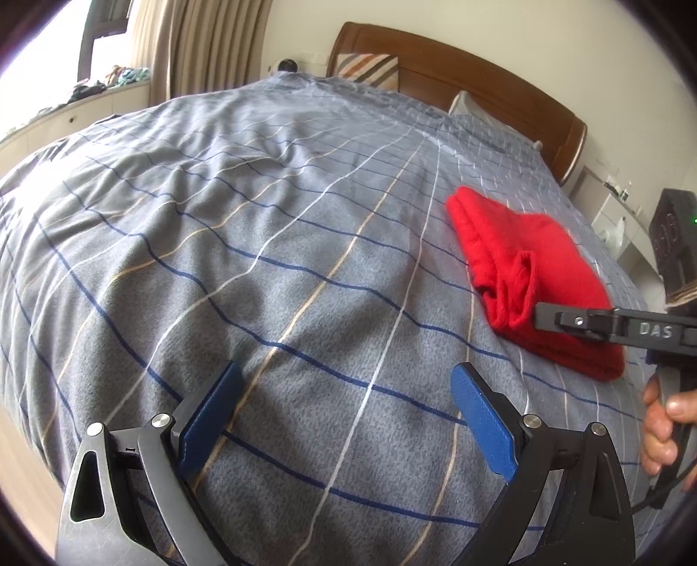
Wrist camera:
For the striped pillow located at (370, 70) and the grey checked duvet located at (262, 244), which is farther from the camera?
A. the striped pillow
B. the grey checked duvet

A

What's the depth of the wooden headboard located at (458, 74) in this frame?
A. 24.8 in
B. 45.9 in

B

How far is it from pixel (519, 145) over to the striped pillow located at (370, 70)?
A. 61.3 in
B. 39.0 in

B

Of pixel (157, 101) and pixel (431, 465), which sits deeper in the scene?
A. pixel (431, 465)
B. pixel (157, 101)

B

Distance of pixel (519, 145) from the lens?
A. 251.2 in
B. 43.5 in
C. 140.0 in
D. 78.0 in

B

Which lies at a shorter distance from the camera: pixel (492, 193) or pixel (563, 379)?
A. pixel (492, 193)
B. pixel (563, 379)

B

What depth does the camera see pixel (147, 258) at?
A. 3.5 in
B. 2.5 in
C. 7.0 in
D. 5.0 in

D

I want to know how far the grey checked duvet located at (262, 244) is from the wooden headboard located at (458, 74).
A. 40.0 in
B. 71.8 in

B

